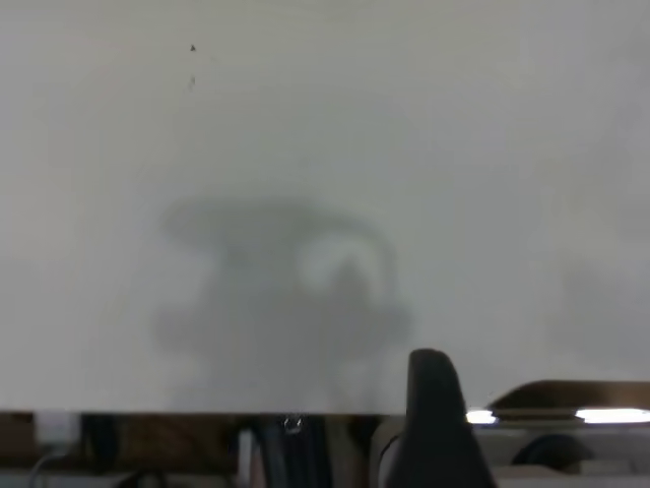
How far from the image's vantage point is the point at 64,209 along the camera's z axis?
0.414 meters

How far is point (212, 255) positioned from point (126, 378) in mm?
100

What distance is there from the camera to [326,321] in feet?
1.371

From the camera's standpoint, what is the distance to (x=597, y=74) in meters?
0.415

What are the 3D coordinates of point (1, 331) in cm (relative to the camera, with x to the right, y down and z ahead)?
(-21.9, 5.3, 41.7)

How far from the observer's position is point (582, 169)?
1.366 feet

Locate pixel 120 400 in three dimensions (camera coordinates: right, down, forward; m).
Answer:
(-0.141, 0.099, 0.419)

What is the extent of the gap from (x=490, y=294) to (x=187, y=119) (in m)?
0.233

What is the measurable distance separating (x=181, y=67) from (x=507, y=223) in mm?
239

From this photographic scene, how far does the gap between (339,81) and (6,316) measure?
0.270 metres

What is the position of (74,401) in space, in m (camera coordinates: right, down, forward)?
(-0.172, 0.100, 0.419)

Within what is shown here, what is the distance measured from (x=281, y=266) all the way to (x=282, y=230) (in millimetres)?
25

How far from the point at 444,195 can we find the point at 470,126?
0.160 ft

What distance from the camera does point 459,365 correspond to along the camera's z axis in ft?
1.378

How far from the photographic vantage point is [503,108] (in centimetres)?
41.5

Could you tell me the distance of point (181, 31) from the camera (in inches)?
16.23

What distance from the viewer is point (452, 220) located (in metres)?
0.417

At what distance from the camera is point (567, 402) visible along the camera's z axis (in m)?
0.421
